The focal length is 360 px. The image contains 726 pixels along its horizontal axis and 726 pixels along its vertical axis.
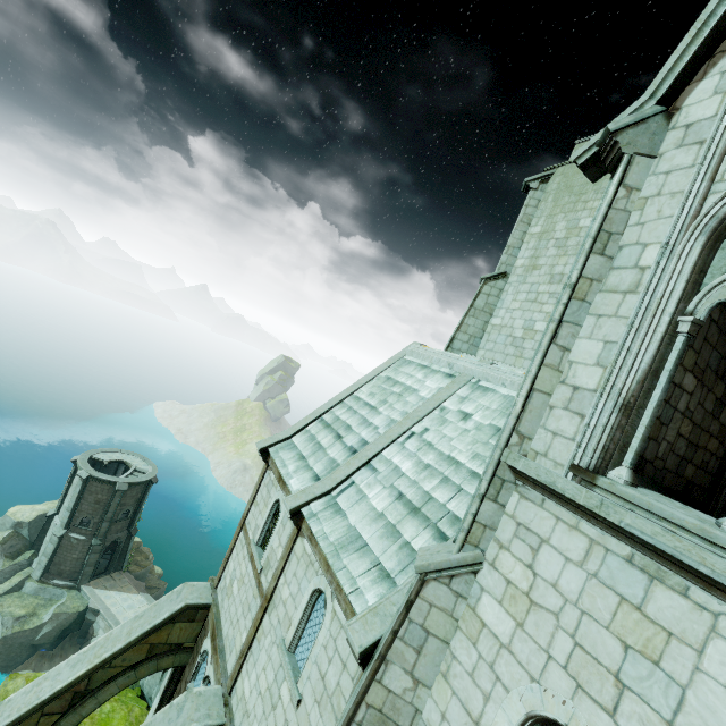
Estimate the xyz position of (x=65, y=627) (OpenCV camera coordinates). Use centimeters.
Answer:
(-2493, 2218, 3039)

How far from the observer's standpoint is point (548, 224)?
547 inches

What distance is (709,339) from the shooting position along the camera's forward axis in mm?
6770

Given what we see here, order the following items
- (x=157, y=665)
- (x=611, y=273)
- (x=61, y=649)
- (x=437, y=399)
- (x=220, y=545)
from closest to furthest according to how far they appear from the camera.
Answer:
(x=611, y=273), (x=437, y=399), (x=157, y=665), (x=61, y=649), (x=220, y=545)

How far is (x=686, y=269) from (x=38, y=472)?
3462 inches

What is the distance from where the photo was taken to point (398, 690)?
5.36m

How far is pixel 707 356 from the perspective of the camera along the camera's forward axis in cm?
685

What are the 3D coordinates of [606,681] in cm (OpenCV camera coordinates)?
(252, 329, 375)

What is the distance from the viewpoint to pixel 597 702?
3.75 metres

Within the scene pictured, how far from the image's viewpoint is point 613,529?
409cm

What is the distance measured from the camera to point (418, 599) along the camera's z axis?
544cm

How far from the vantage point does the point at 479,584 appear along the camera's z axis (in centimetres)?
521

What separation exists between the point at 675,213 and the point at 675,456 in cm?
487

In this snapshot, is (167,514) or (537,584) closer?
(537,584)

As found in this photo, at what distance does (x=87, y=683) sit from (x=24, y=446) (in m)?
77.1

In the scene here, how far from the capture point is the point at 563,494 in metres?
4.50

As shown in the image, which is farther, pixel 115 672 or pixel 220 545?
pixel 220 545

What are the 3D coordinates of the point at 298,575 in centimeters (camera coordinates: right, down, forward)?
(-165, 547, 934)

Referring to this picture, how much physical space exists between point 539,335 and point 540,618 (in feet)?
32.4

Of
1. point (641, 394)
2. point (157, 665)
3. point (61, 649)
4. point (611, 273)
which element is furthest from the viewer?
point (61, 649)

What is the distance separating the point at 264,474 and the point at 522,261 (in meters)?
12.9

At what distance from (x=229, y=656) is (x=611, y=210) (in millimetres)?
14581
